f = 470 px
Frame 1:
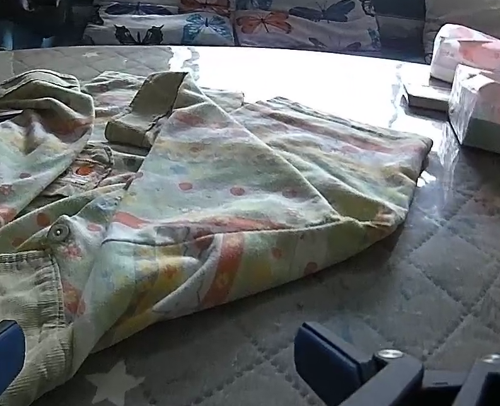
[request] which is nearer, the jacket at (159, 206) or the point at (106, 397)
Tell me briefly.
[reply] The point at (106, 397) is in front.
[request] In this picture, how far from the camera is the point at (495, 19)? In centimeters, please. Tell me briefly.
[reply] It's 175.0 centimeters away.
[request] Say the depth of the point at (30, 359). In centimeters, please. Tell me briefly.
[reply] It's about 17.6 centimeters away.
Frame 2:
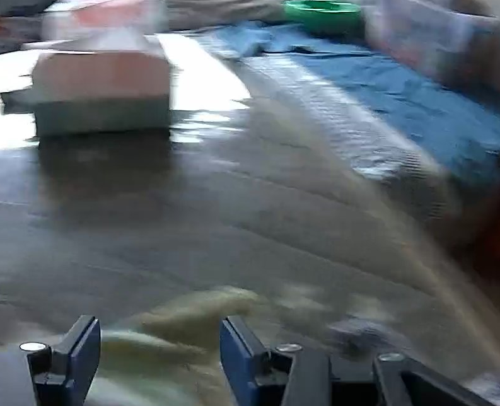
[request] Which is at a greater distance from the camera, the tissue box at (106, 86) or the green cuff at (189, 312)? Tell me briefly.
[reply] The farther one is the tissue box.
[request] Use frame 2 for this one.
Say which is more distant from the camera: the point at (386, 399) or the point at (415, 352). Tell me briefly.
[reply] I think the point at (415, 352).
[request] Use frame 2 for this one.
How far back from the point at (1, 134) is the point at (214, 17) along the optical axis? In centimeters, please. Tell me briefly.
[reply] I'd say 143.5 centimeters.
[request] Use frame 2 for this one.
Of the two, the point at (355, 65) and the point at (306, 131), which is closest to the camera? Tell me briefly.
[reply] The point at (306, 131).
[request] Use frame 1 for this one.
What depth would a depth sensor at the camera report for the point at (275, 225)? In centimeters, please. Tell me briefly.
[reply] I'd say 26.1 centimeters.
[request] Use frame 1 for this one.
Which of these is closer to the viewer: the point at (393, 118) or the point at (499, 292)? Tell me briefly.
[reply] The point at (499, 292) is nearer.
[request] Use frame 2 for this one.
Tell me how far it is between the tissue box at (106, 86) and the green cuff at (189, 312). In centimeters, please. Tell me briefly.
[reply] Close to 19.5 centimeters.
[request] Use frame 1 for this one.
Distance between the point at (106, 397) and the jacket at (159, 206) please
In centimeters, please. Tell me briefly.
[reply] Somewhere around 12.7 centimeters.
